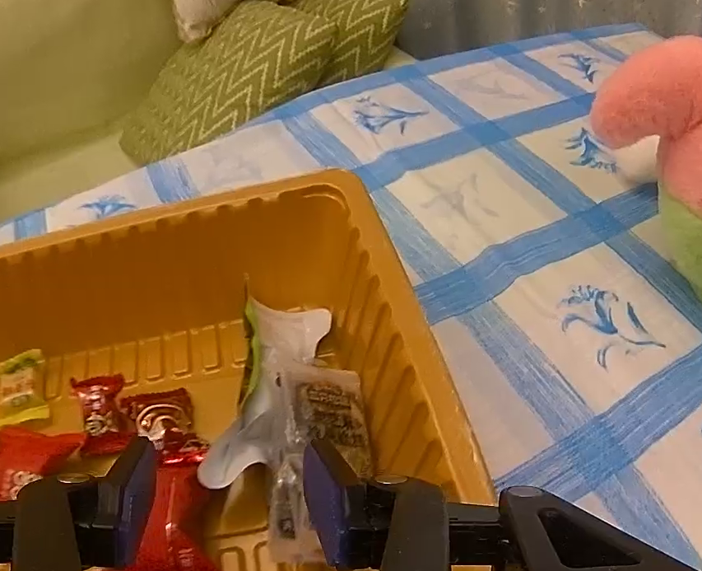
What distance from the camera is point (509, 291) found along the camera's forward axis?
1.081 ft

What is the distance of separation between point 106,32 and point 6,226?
2.662ft

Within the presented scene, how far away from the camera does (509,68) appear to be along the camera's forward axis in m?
0.528

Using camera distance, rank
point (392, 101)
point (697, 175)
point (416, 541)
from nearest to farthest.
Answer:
point (416, 541)
point (697, 175)
point (392, 101)

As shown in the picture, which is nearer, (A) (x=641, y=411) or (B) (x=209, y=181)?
(A) (x=641, y=411)

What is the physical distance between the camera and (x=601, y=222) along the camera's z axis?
36.6 cm

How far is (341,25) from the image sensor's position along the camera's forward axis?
0.931 metres

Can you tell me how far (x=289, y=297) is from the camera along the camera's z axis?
0.328 metres

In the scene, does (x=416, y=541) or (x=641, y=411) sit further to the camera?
(x=641, y=411)

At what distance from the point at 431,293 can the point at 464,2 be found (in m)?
0.860

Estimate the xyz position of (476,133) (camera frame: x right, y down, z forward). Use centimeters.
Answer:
(9.6, -11.2, 44.7)

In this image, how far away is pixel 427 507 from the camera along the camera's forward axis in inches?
3.48

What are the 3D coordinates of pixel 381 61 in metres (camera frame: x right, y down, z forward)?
(0.059, -0.359, 0.953)

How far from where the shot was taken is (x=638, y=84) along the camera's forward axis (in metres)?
0.266

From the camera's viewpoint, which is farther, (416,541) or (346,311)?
(346,311)

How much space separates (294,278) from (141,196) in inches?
6.59

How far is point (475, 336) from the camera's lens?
0.310 m

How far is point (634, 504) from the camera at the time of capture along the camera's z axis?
0.771 ft

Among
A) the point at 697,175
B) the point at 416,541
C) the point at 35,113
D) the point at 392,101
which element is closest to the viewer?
the point at 416,541

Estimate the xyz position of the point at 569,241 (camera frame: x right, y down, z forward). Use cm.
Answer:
(13.3, -2.6, 35.5)

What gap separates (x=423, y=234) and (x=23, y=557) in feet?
1.059

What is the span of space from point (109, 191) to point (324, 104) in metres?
0.188

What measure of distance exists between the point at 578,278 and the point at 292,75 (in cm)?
64.4
